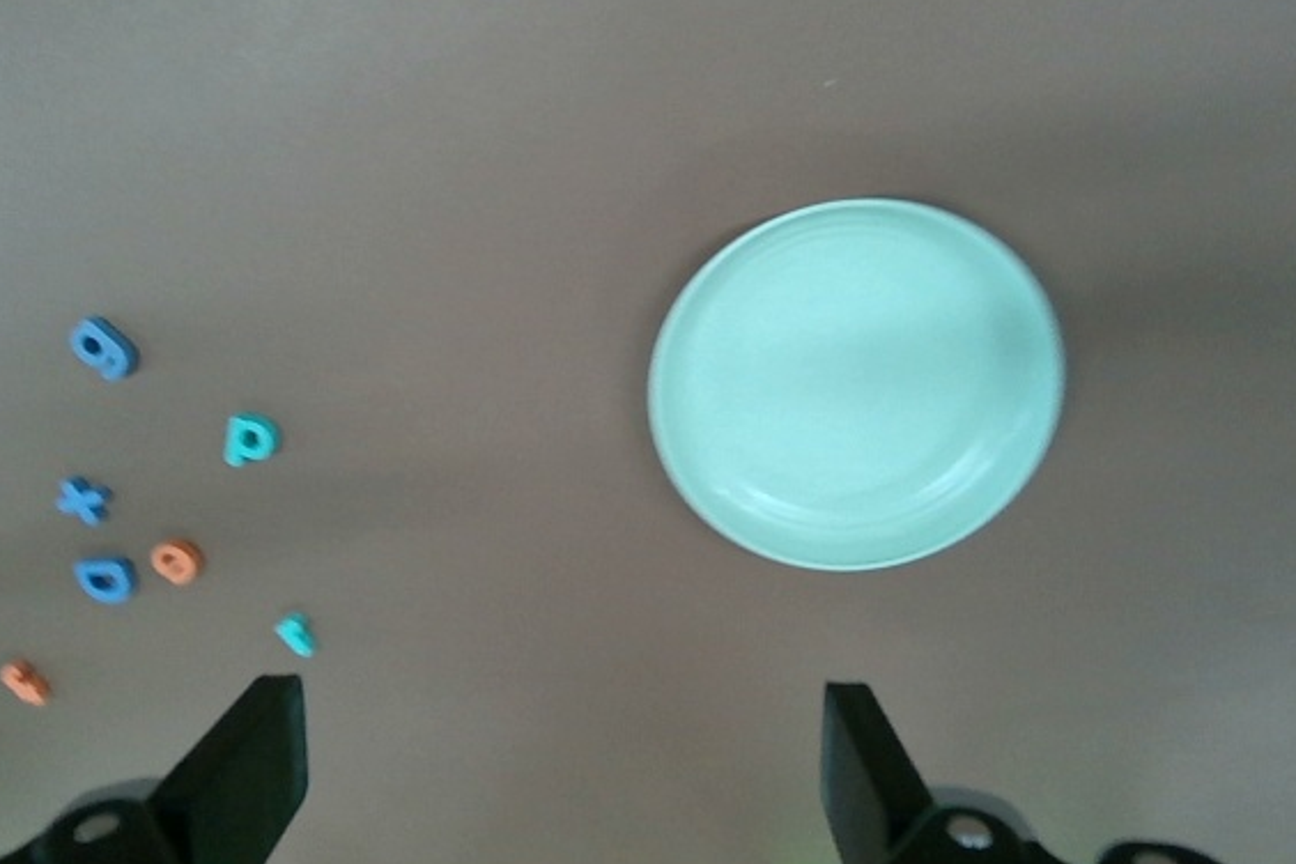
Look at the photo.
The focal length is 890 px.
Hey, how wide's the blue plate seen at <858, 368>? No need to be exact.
8 inches
